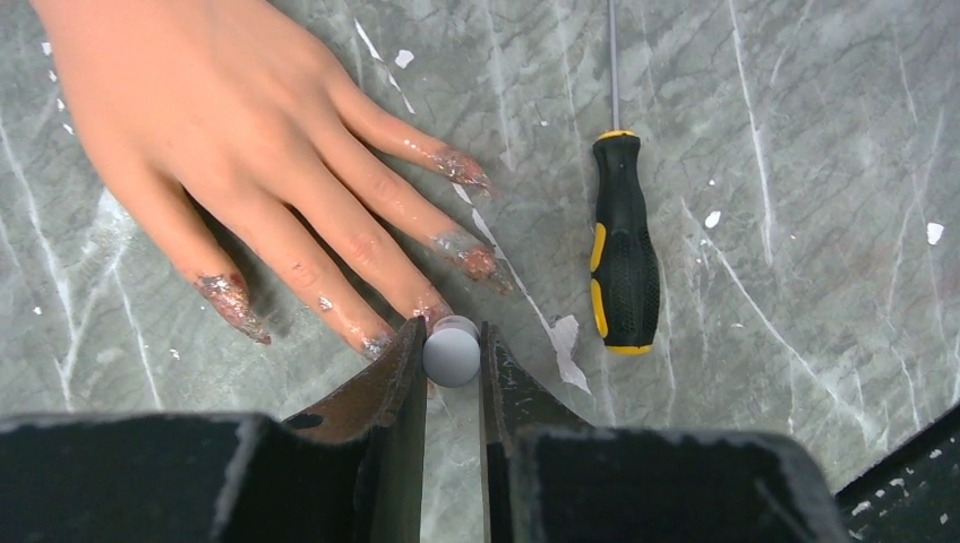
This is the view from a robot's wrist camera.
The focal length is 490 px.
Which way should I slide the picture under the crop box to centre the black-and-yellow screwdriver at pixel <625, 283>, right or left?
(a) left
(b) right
a
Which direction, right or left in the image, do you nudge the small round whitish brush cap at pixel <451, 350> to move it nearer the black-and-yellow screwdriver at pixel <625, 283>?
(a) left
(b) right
b
